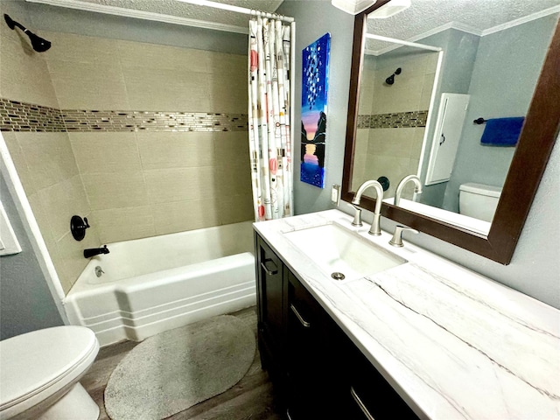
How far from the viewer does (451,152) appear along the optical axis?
0.79m

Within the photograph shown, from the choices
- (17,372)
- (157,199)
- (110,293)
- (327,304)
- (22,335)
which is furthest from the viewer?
(157,199)

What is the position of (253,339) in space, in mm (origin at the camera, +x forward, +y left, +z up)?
(1522, 183, -892)

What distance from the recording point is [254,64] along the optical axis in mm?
1485

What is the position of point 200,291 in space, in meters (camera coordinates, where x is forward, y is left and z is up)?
(1.61, 0.57, -0.59)

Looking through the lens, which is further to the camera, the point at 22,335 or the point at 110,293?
the point at 110,293

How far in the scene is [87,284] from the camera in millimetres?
1473

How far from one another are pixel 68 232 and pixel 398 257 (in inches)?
79.4

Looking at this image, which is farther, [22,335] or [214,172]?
[214,172]

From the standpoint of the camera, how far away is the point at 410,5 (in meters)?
0.89

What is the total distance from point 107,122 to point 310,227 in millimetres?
1855

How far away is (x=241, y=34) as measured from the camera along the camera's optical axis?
1.98m

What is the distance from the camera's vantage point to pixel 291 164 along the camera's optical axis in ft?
5.65

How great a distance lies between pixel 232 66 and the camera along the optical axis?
2.03 meters

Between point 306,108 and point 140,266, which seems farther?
point 140,266

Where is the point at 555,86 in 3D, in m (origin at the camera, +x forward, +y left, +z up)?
(0.54, -0.67, 0.30)

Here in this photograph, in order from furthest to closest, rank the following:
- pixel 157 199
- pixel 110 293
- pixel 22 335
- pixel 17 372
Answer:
pixel 157 199 > pixel 110 293 > pixel 22 335 > pixel 17 372

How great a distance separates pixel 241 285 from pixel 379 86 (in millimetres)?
1567

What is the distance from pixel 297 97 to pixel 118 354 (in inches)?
83.2

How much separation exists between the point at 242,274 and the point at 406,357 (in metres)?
1.37

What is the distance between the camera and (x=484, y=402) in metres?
0.38

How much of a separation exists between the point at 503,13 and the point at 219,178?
207 centimetres

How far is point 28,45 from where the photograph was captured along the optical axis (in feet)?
4.54
